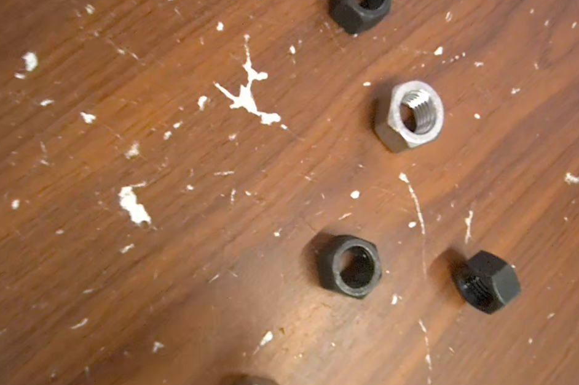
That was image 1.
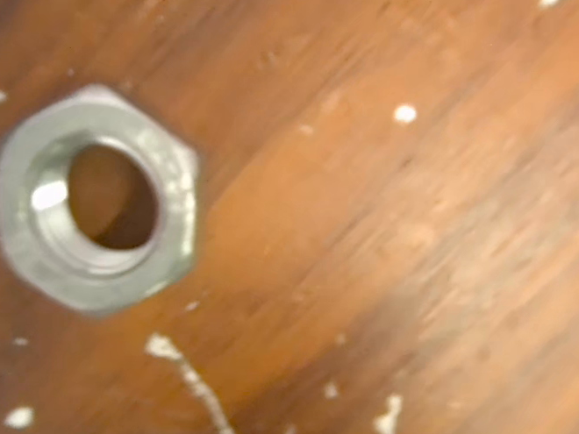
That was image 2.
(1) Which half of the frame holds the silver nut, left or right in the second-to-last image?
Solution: right
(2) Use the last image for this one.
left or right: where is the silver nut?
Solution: left
